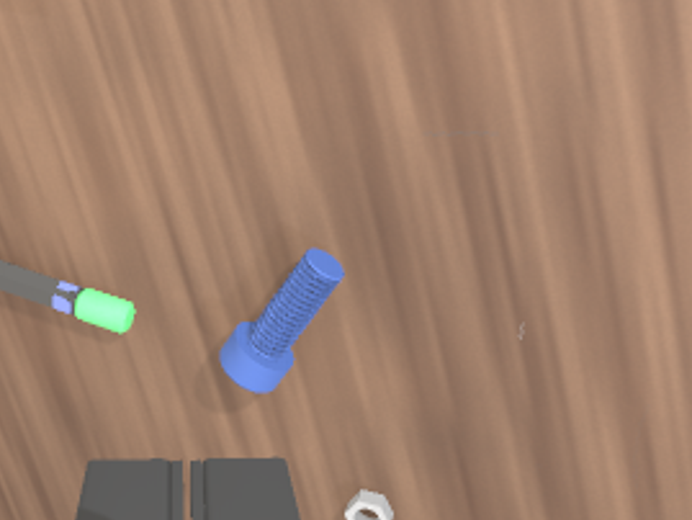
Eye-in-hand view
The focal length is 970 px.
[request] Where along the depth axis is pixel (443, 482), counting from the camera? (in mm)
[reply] 235 mm
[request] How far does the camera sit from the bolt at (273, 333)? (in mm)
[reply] 215 mm
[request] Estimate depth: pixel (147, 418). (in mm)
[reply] 248 mm
